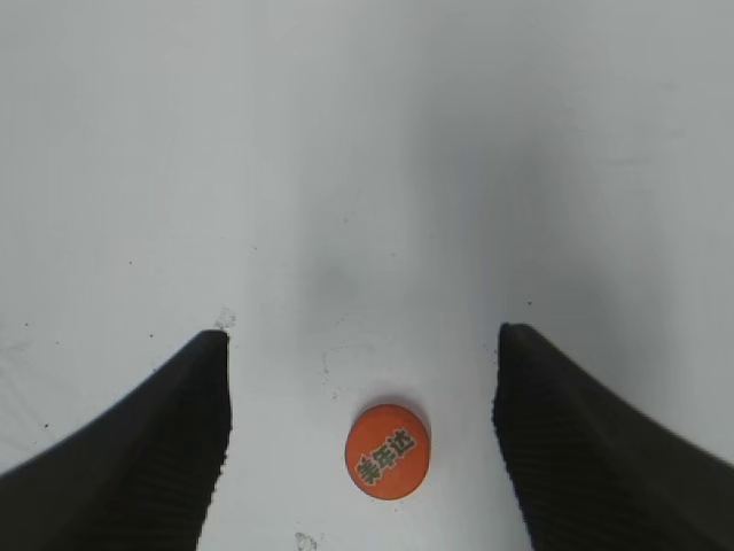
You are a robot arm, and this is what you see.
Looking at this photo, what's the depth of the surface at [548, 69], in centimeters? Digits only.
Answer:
19.3
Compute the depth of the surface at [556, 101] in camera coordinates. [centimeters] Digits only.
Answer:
19.2
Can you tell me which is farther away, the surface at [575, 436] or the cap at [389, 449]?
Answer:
cap at [389, 449]
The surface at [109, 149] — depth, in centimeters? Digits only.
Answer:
21.2
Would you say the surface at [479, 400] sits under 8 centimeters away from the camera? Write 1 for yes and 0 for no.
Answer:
0
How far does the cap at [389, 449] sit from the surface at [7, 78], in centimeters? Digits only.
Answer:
20.0
